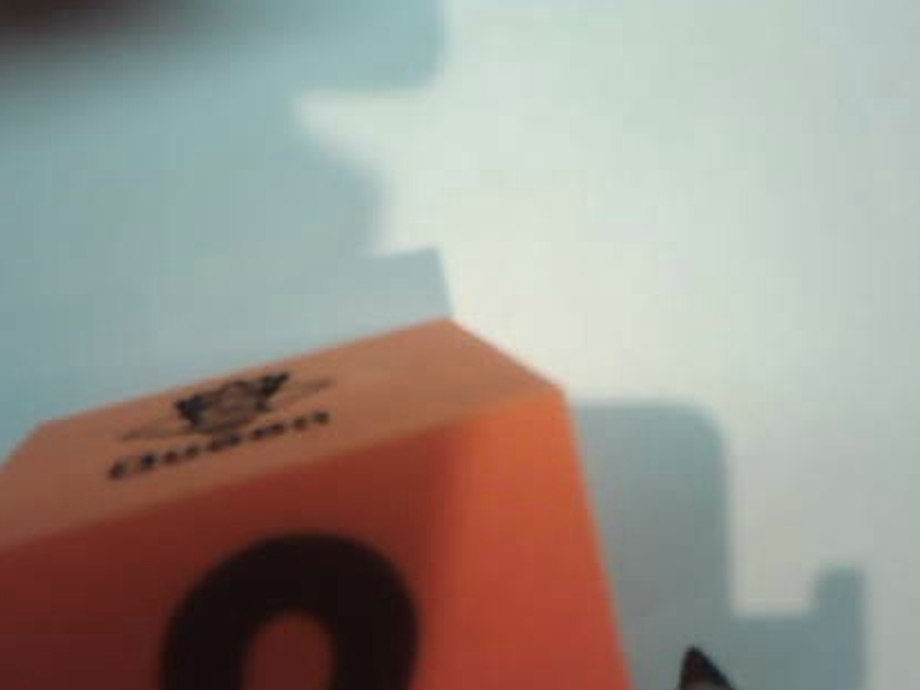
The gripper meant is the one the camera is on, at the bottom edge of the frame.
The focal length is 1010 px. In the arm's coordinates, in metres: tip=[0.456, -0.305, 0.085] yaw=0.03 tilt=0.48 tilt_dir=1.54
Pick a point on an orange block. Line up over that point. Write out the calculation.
Orange block: pixel (302, 583)
Where the gripper would land: (364, 685)
Offset right in the picture ≈ -0.003 m
Offset up in the picture ≈ 0.017 m
Picture right, in the arm's axes = (cos(yaw), sin(yaw)) = (cos(0.03), sin(0.03)) = (1.000, 0.030)
Picture up, in the arm's axes = (-sin(yaw), cos(yaw)) = (-0.030, 1.000)
Move = offset right · picture right + offset up · picture up = -0.003 · (1.000, 0.030) + 0.017 · (-0.030, 1.000) = (-0.004, 0.017) m
New position = tip + move = (0.456, -0.305) + (-0.004, 0.017) = (0.452, -0.288) m
Length of the move = √((-0.004)² + 0.017²) = 0.017 m
Lined up before the move (within 0.02 m)? 0.017 < 0.02, so yes
